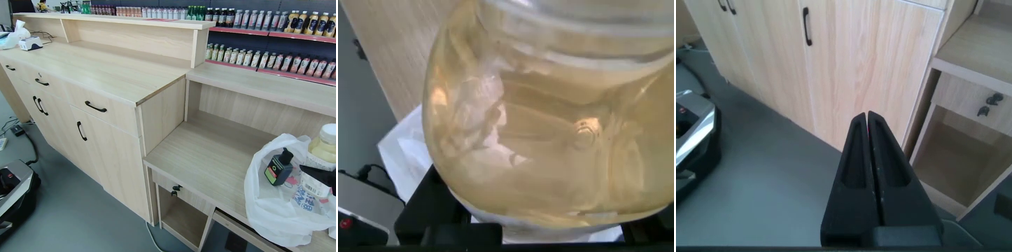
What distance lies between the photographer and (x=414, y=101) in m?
0.357

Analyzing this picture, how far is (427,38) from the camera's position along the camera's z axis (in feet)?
1.296

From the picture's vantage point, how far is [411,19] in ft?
1.316

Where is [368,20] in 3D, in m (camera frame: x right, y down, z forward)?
(-0.227, -0.175, 0.386)

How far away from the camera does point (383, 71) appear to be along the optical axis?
0.365 meters

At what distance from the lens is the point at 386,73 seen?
36.5cm

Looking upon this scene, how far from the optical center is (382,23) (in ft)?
1.276

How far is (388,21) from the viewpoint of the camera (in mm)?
392

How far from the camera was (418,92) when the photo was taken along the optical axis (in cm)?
36.3

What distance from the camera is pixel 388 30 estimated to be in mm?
387
